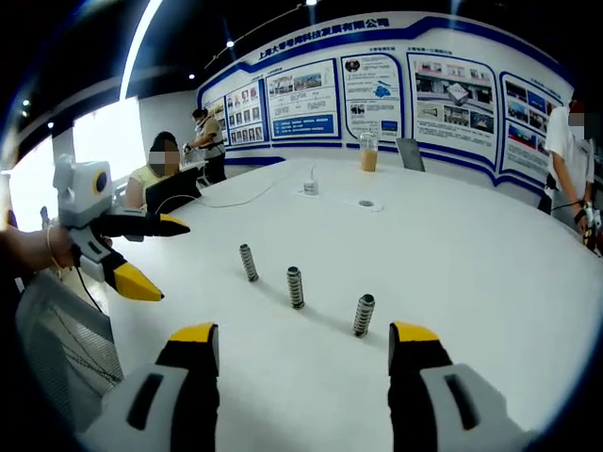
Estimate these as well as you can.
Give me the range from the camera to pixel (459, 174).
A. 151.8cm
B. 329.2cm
A

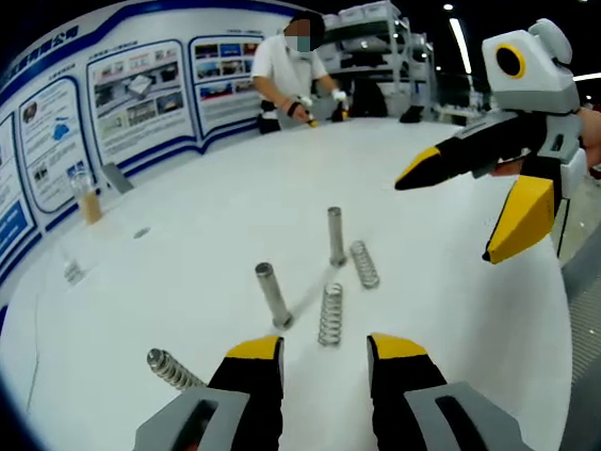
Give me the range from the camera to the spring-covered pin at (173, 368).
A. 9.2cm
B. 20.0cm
A

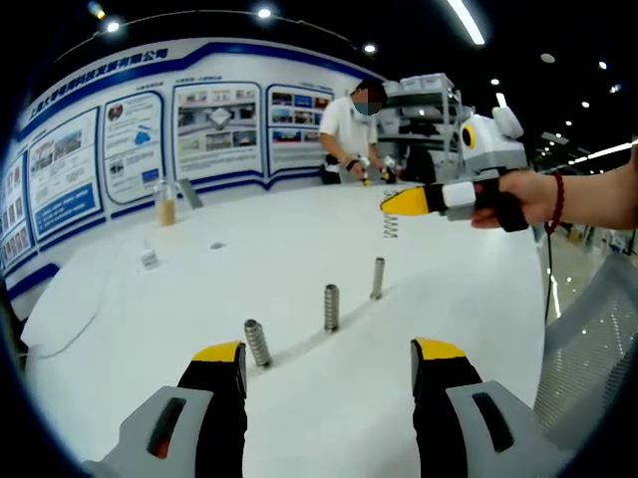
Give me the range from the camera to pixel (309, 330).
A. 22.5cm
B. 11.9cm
A

